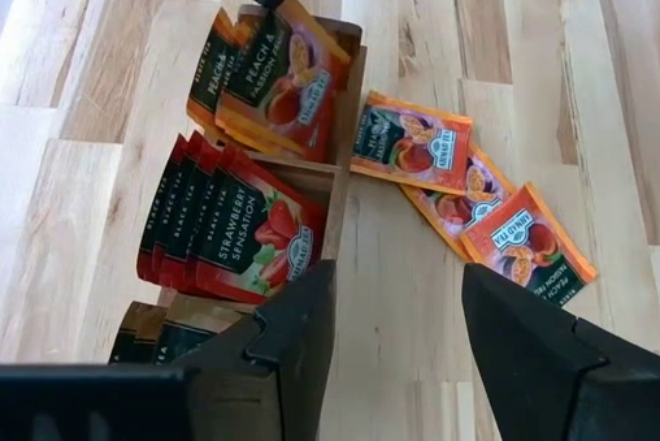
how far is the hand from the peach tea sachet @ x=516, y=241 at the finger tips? About 17.7 cm
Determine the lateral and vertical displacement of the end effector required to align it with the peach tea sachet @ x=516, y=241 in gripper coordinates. 8.2 cm right, then 5.4 cm down
